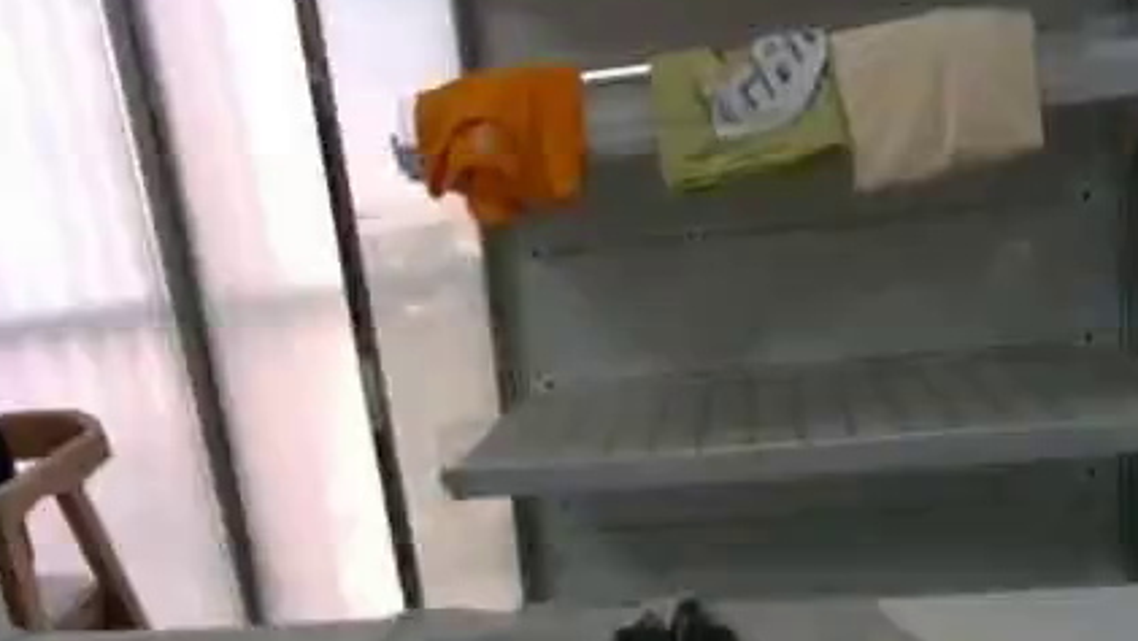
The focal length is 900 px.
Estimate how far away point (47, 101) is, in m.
1.671
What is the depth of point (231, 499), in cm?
178.9
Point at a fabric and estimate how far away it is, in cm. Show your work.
Position in the image: (939, 71)
Endpoints: (844, 112), (1036, 76)
Size in the image = √((1036 - 844)² + (112 - 76)²) = 195 px
Physical size ≈ 18.7 cm
Distance = focal length × physical size / size in the image = 900 × 18.7 / 195 = 86.3 cm
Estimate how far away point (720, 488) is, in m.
1.374
